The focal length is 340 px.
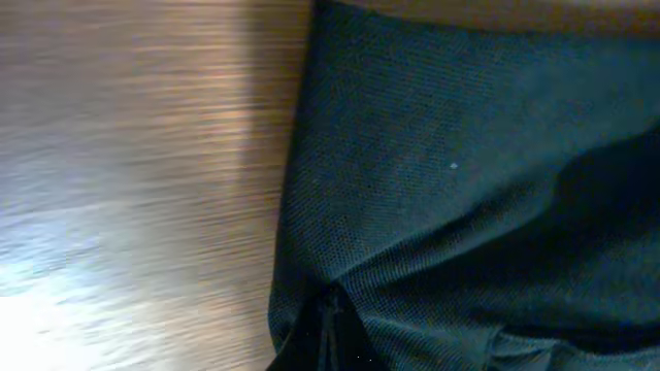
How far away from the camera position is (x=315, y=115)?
7.9cm

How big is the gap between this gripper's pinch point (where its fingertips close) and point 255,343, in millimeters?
30

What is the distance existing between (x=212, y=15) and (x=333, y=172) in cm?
4.3

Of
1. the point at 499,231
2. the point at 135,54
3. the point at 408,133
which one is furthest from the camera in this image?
the point at 499,231

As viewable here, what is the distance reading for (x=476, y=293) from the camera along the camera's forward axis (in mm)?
117

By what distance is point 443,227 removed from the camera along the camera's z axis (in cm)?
10.3

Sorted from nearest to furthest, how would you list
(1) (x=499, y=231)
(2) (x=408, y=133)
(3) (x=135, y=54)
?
(3) (x=135, y=54) < (2) (x=408, y=133) < (1) (x=499, y=231)

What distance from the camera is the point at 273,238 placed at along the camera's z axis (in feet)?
0.30

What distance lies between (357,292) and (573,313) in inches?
3.91

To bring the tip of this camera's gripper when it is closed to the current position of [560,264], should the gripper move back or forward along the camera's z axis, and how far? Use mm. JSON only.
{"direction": "forward", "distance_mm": 28}

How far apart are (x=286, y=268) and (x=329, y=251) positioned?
12mm

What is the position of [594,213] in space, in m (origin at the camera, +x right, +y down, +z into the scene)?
(0.097, 0.010, 0.122)

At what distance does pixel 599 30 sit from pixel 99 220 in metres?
0.14

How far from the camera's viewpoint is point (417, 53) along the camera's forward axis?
7.8 cm

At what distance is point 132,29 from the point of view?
2.52 inches

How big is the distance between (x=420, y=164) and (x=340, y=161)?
0.02 m

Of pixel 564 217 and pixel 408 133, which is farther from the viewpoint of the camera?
pixel 564 217

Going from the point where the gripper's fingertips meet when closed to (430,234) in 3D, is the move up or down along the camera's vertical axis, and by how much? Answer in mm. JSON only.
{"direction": "up", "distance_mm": 19}

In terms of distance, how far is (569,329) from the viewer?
0.460 ft

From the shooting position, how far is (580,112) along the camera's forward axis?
0.329 feet

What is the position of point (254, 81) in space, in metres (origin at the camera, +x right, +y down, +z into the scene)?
(-0.017, -0.023, 0.074)

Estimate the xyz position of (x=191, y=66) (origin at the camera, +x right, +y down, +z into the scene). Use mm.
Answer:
(-29, -25, 69)

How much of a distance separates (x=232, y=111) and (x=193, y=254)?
0.128ft

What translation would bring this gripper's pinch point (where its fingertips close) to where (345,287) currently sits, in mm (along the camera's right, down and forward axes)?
(5, -4, 4)

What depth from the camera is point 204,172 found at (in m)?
0.08

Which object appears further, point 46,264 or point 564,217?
point 564,217

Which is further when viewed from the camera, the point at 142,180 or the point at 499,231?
the point at 499,231
